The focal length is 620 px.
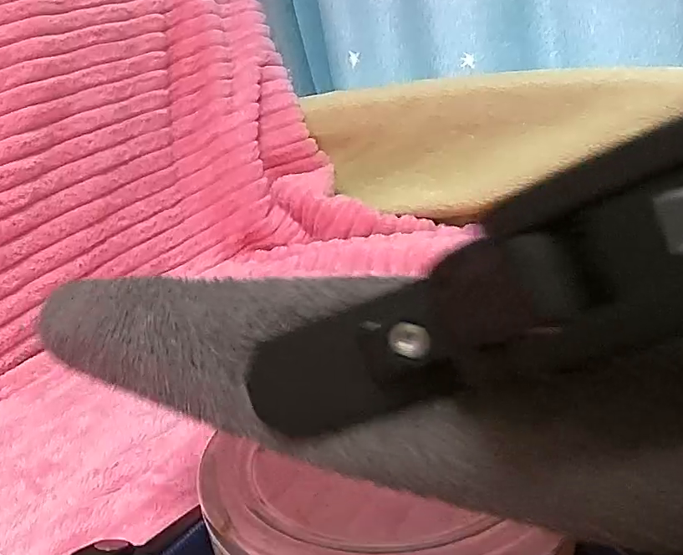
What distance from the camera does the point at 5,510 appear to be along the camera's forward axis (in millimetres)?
229

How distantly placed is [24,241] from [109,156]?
90 millimetres

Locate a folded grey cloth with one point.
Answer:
(567,439)

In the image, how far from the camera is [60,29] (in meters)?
0.382

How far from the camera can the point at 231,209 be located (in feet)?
1.620

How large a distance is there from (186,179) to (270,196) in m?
0.082

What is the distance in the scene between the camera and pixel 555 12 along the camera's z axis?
59.4 centimetres

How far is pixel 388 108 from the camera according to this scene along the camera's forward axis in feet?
1.974

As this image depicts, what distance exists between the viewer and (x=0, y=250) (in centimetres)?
35.1

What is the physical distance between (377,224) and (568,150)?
0.592 feet

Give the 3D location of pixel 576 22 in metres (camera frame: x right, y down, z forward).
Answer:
(0.233, -0.274, 0.591)

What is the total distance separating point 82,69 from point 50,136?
55 mm

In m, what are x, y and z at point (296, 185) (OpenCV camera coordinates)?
(-0.039, -0.080, 0.543)

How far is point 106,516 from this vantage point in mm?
221

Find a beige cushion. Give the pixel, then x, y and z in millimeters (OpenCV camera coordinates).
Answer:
(481,149), at (126, -121, 569)

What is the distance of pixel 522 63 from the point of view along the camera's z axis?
0.622 meters
